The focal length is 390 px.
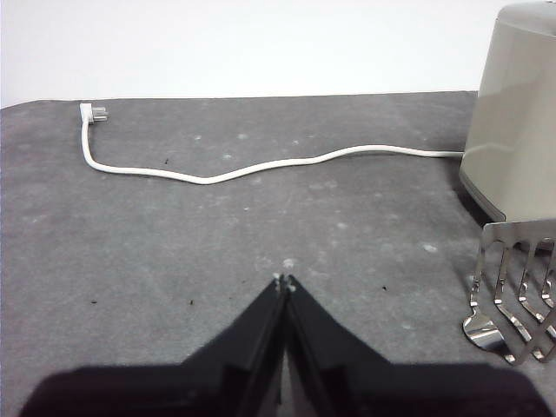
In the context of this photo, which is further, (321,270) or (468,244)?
(468,244)

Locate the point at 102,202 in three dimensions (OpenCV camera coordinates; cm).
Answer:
(-19.0, -0.6, 41.2)

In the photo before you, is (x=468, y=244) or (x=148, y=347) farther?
(x=468, y=244)

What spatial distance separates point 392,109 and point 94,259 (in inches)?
20.50

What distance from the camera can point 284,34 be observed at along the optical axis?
69.3 cm

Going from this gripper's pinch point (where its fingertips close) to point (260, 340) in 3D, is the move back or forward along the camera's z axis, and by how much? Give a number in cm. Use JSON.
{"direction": "back", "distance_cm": 4.5}

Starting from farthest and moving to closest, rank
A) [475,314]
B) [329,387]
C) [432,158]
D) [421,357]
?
1. [432,158]
2. [475,314]
3. [421,357]
4. [329,387]

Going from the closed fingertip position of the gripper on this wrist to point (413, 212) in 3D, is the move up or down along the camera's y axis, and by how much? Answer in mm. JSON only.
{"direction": "up", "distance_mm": 24}

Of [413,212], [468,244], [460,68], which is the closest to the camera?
[468,244]

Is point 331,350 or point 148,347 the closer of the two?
point 331,350

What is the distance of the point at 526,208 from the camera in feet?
1.029

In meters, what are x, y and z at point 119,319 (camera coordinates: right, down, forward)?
(-0.116, 0.078, 0.278)

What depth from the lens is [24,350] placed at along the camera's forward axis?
257 mm

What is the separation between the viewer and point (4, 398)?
0.750ft

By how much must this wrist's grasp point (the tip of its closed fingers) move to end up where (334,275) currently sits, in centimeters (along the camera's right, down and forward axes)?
(3.9, 2.6, 18.0)

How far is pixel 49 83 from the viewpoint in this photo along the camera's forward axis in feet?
2.318

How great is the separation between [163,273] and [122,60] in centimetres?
52.4

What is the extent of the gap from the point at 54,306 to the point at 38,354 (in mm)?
44

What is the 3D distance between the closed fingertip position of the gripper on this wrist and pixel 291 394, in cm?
12.3

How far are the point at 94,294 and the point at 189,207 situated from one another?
0.430 feet

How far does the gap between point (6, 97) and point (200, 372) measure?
848 mm

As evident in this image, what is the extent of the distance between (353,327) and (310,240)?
10.2 centimetres

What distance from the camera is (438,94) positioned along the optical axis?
73.7cm

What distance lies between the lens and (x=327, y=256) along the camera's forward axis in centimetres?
33.3

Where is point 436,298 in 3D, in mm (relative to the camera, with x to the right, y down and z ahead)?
(112, 66, 291)

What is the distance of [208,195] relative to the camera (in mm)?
423

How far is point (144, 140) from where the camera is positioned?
0.555 m
